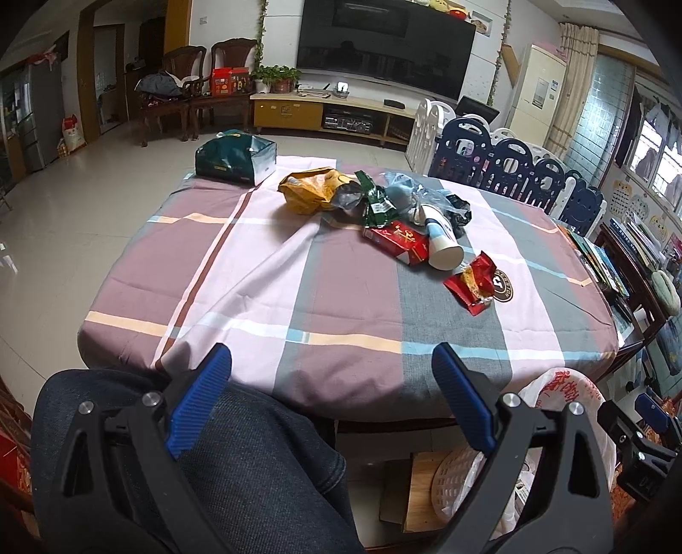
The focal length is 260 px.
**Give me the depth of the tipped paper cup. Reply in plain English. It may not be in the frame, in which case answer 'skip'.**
In this image, the depth of the tipped paper cup is roughly 32.8 centimetres.

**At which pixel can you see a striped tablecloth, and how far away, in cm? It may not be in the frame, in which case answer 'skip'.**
(324, 294), 30.6 centimetres

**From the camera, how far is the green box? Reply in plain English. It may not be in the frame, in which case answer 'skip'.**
The picture puts the green box at a depth of 44.3 centimetres.

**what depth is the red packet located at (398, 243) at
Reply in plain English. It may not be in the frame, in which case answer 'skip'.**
The red packet located at (398, 243) has a depth from the camera of 35.9 centimetres.

